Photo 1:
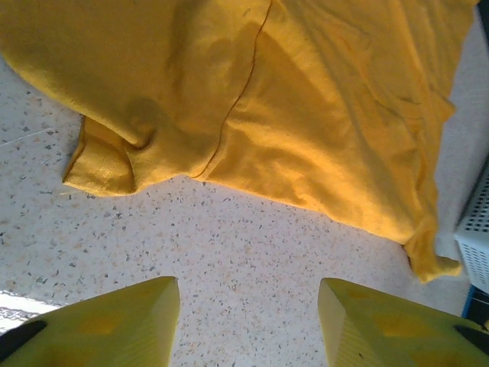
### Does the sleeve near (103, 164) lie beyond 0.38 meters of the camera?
No.

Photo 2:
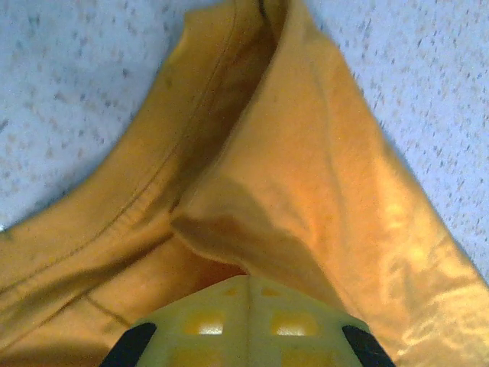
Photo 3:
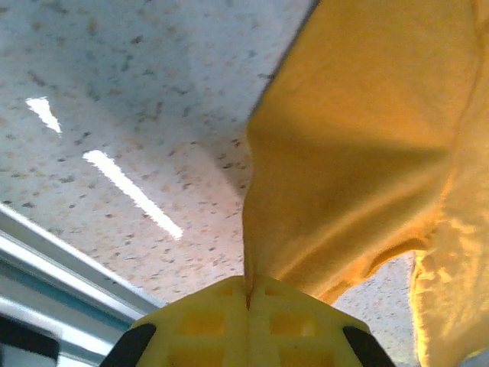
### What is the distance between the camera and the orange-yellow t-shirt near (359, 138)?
0.142 meters.

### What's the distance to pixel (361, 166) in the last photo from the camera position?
0.150 meters.

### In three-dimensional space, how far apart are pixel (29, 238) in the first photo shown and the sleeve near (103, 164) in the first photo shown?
0.059 meters.

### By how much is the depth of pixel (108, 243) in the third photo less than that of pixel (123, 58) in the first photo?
0.053 meters.

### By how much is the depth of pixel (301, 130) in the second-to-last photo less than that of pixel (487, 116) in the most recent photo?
0.034 meters.

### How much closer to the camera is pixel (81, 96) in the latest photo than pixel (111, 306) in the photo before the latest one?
0.037 meters.

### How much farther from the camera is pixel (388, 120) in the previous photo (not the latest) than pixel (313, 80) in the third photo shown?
0.054 meters.

